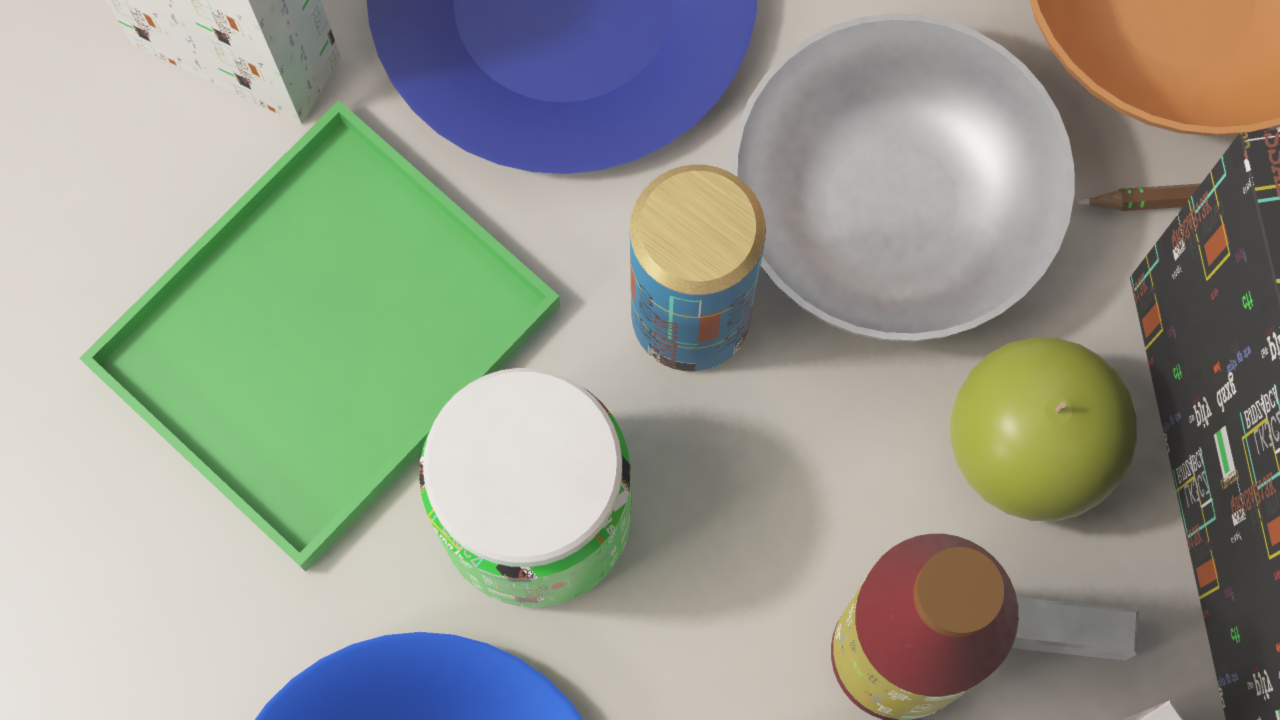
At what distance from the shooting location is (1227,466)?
0.89 metres

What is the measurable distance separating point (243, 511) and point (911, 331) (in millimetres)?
298

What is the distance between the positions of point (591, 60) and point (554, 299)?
0.390ft

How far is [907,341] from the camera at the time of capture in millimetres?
952

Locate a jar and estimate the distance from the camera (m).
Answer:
[528,486], 0.861 m

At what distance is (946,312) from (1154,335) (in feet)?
0.30

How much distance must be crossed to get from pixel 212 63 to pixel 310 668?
0.27 meters

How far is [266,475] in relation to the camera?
97.1 centimetres

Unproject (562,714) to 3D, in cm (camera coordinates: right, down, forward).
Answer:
(-3.2, 14.9, 93.2)

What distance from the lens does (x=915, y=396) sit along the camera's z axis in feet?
3.22

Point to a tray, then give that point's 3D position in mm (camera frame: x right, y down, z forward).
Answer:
(320,333), at (-142, -12, 987)

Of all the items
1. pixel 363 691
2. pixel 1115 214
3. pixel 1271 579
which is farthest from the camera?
pixel 1115 214

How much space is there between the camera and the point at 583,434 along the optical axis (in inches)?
34.08

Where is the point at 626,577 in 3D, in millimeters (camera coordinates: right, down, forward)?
(-6, 94, 963)

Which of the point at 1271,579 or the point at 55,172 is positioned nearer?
the point at 1271,579

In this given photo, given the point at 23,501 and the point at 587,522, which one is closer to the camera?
the point at 587,522

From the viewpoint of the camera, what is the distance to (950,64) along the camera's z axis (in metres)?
0.99

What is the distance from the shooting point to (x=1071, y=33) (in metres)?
1.01

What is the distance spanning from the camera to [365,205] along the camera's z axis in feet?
3.29
